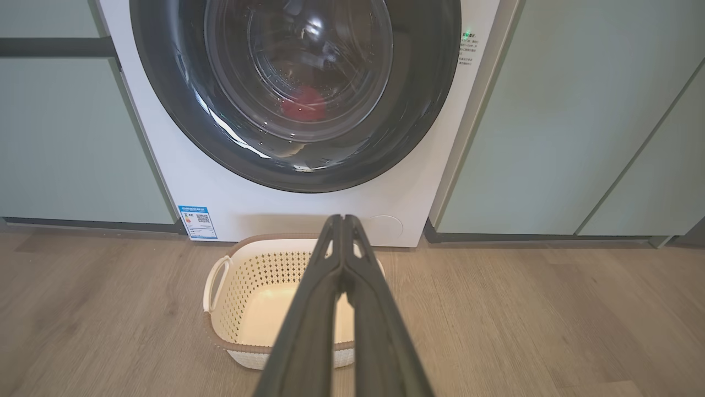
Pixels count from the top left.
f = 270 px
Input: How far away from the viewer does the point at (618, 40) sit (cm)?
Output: Close to 43.0 centimetres.
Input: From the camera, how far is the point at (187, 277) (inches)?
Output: Around 25.5 inches.
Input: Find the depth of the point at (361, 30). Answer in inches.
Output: Looks like 16.3 inches.
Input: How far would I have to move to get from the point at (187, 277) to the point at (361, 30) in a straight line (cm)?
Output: Close to 66.0 centimetres.
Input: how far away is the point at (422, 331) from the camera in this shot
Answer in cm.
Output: I'd say 57.3 centimetres.
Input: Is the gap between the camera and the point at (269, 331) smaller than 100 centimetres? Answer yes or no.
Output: Yes
